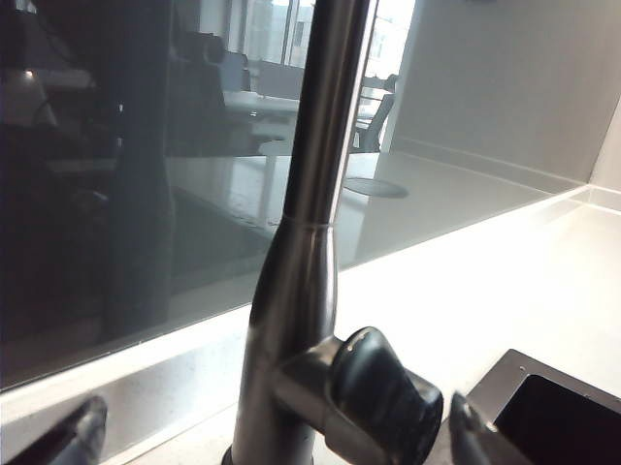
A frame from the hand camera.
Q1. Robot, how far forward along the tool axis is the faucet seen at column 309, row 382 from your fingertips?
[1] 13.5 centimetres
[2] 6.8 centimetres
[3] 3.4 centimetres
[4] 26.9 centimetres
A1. 2

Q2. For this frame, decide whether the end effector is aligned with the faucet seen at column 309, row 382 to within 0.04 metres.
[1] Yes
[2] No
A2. 2

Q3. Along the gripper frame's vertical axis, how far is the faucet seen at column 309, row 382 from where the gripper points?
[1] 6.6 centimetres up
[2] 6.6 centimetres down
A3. 2

